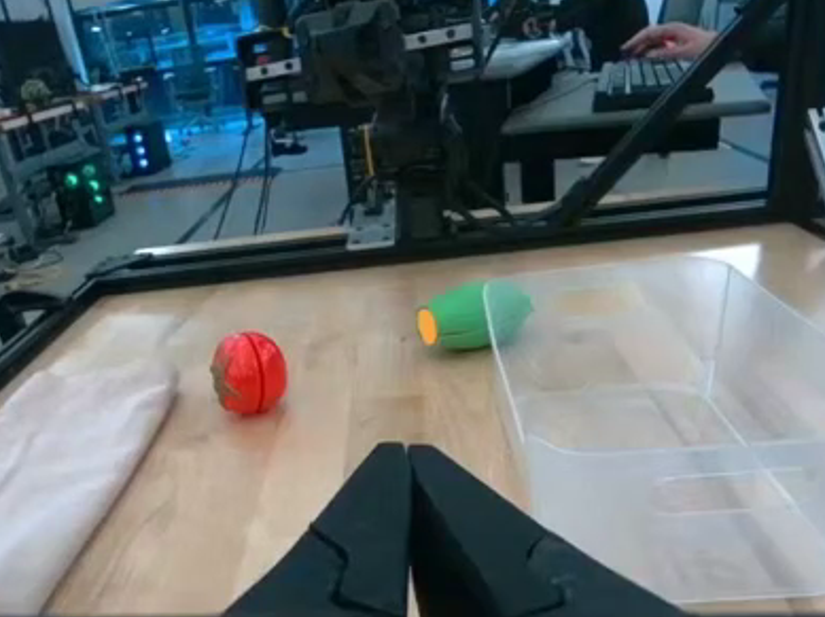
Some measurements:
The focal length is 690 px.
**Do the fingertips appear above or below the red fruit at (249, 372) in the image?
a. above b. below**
b

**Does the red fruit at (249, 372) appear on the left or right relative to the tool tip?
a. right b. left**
b

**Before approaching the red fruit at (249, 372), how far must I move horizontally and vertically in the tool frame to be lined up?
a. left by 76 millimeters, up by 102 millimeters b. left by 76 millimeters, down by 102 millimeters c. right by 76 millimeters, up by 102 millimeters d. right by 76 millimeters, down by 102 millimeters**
b

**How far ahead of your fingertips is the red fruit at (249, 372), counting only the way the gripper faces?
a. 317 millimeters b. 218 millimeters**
a

